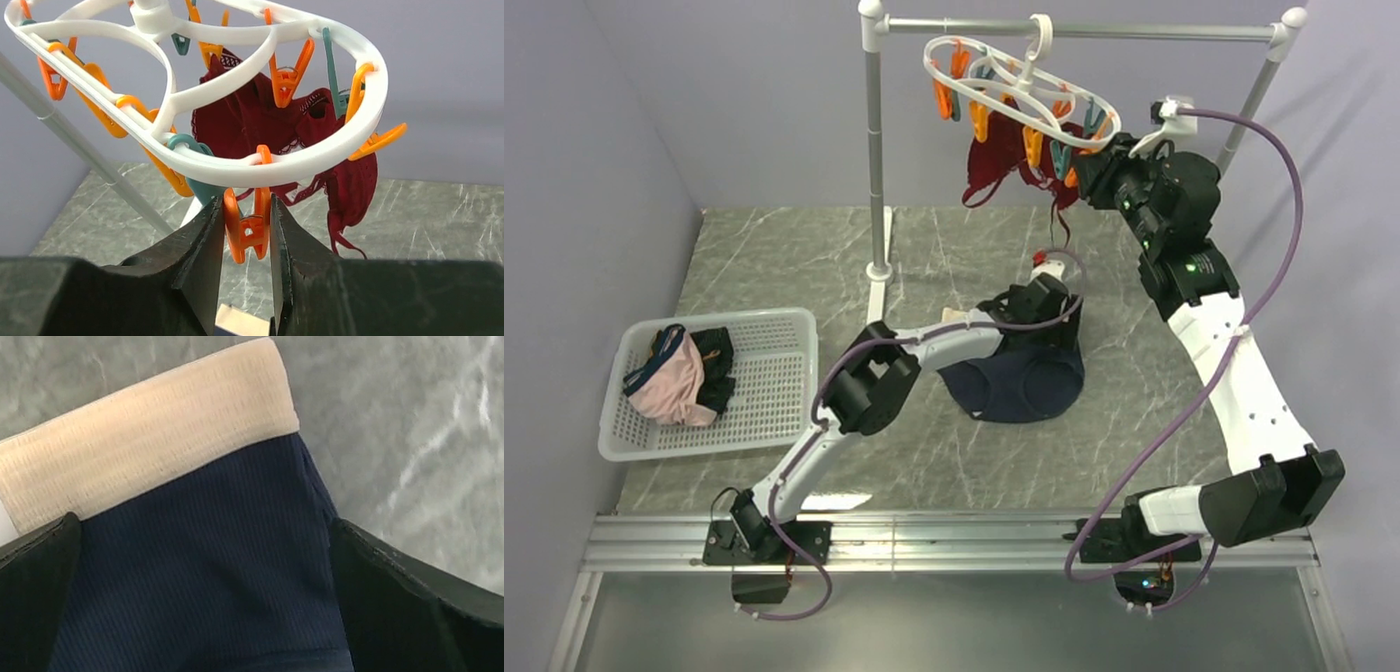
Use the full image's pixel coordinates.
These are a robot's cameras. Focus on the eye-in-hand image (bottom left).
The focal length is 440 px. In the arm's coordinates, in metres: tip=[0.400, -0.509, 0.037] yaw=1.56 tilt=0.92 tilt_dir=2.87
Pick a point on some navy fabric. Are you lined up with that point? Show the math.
Navy fabric: pixel (199, 548)
Where the gripper would land if it went straight down: (194, 522)
Gap right in the image: about 0.001 m
Gap up in the image: about -0.010 m
Image right, in the arm's axes = (cos(yaw), sin(yaw)) = (cos(1.56), sin(1.56)) = (0.011, 1.000)
Image up, in the arm's axes = (-sin(yaw), cos(yaw)) = (-1.000, 0.011)
Move = gap right * image right + gap up * image up = 0.001 * (0.011, 1.000) + (-0.010) * (-1.000, 0.011) = (0.010, 0.001) m
Goal = tip + move = (0.400, -0.509) + (0.010, 0.001) = (0.410, -0.508) m
Distance to move = sqrt(0.010^2 + 0.001^2) = 0.010 m
Lined up (within 0.02 m)? 0.010 < 0.02, so yes
